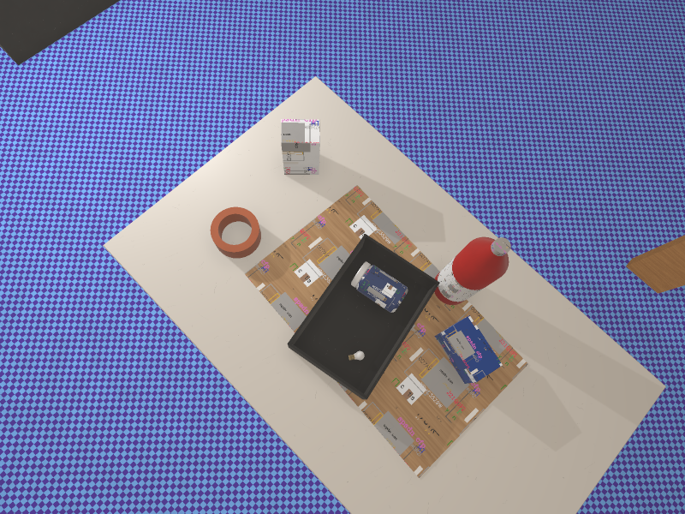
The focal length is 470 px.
Depth-wise, of the jar near <379, 287> and the bottle near <473, 270>, the nearer is the bottle.
Pixel <477, 367> lies at roughly 99 cm from the camera.
The distance between the lens and the box near <300, 146> is 105 cm.
Of the two, pixel <331, 368> and pixel <197, 157>, the farther is pixel <197, 157>.
Relative to the camera, pixel <294, 375> sits at a depth of 104 cm.
The distance between the camera and pixel <646, 440> comes out to 176 cm.
